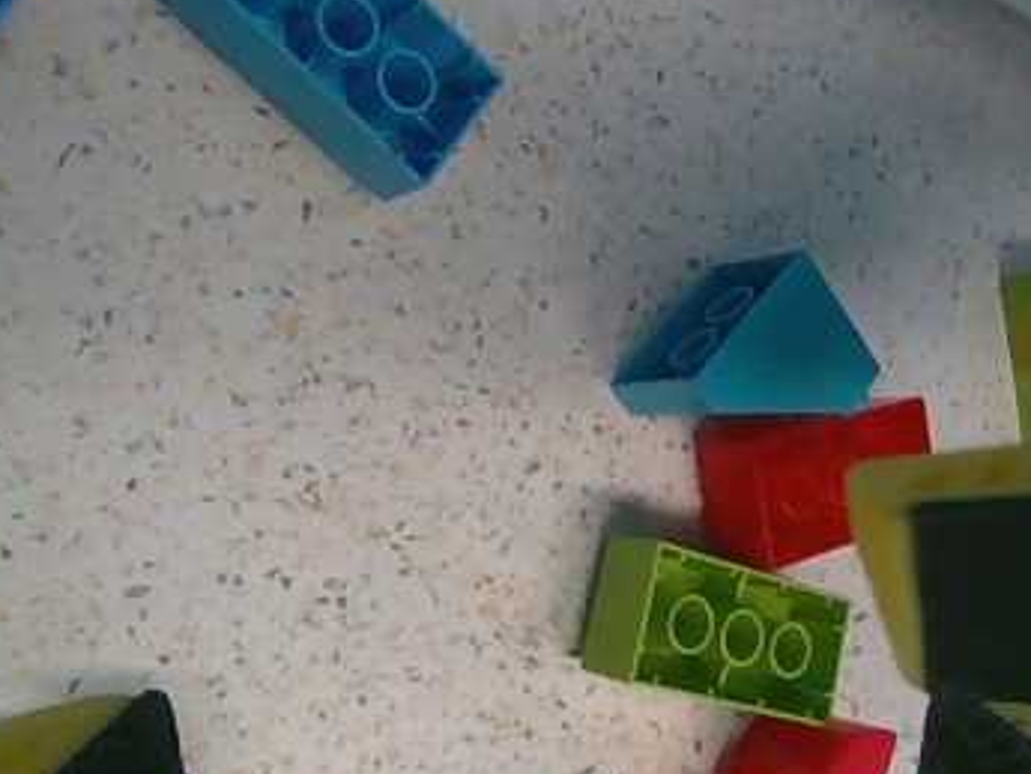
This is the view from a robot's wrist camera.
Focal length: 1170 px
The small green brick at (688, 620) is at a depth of 267 mm.
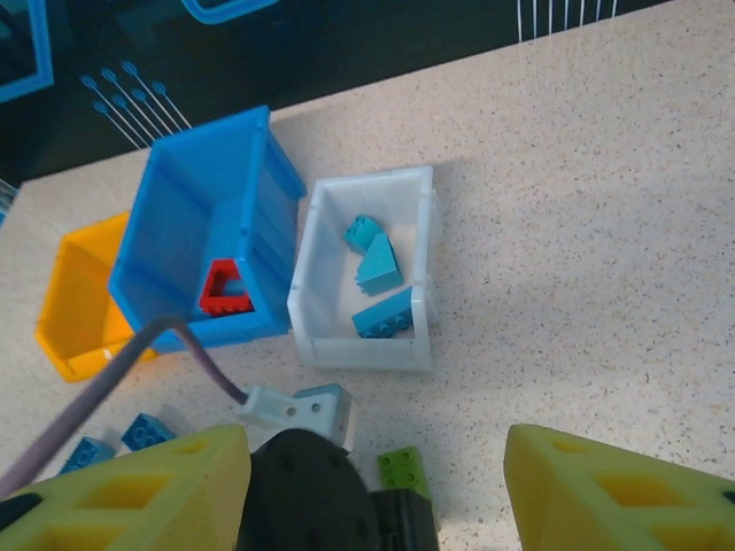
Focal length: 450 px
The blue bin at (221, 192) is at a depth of 586 mm.
